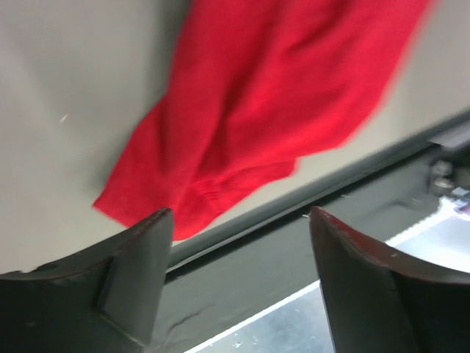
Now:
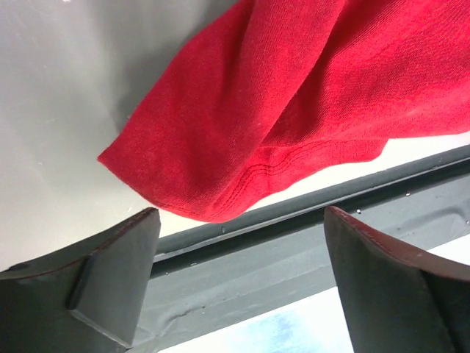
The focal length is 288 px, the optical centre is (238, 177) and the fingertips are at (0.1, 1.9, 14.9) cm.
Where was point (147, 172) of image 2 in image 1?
[125, 209]
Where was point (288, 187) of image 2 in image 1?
[236, 204]
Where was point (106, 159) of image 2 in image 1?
[99, 204]
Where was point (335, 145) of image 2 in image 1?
[258, 170]
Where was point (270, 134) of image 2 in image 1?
[199, 172]
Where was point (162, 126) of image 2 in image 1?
[129, 180]
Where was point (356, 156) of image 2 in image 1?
[280, 174]
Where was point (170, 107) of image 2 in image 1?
[131, 168]
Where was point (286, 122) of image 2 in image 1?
[207, 163]
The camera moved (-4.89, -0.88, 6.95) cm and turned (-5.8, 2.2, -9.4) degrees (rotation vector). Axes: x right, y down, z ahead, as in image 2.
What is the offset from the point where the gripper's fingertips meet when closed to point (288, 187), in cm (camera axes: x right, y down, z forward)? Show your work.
Match in image 1: (236, 204)
Lens distortion: small
With the camera's turn undone = (236, 204) rotated by (5.8, -2.2, 9.4) degrees = (223, 173)
Shift in x = 223 - 288 = -65 px
Pixels from centre = 223 - 238 = -15 px
Depth = (focal length * move right - pixels from centre * move ahead) / shift = (288 * (-4.89) - (-15) * 6.95) / (-65) = (-1408.32 - (-104.25)) / (-65) = -1304.07 / (-65) = 20.1 cm
Right of the camera = (x - centre x) * depth / focal length = (288 - 238) * 20.1 / 288 = 3.5 cm
Down from the camera = (y - centre y) * depth / focal length = (187 - 177) * 20.1 / 288 = 0.7 cm
Offset = (right, down, depth) - fingertips = (3.5, 0.7, 20.1) - (0.1, 1.9, 14.9) = (3.4, -1.2, 5.2) cm
Is that point where the fingertips would close? no
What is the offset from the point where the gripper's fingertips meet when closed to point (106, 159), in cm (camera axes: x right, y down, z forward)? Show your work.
Match in image 1: (99, 204)
Lens distortion: small, but the point shifts too little to triangulate reliably
Estimated depth: about 13.1 cm
Right of the camera = (x - centre x) * depth / focal length = (106 - 238) * 13.1 / 288 = -6.0 cm
Down from the camera = (y - centre y) * depth / focal length = (159 - 177) * 13.1 / 288 = -0.8 cm
Offset = (right, down, depth) - fingertips = (-6.0, -0.8, 13.1) - (0.1, 1.9, 14.9) = (-6.1, -2.7, -1.8) cm
Is that point where the fingertips would close? no
